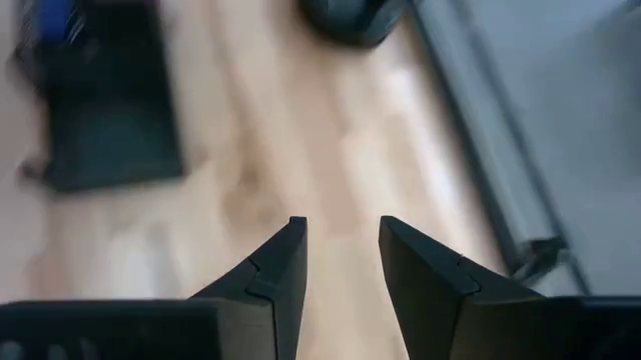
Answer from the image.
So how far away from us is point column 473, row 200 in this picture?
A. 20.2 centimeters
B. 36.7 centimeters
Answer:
B
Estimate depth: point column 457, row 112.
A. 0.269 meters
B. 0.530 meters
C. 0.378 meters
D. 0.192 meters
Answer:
C
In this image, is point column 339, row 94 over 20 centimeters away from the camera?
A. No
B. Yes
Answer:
B
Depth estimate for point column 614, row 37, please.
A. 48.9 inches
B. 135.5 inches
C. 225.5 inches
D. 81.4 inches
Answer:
D
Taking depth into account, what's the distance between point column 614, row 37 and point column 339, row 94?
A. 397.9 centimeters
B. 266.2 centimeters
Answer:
B
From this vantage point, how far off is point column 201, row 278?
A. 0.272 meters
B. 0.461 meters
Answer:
A
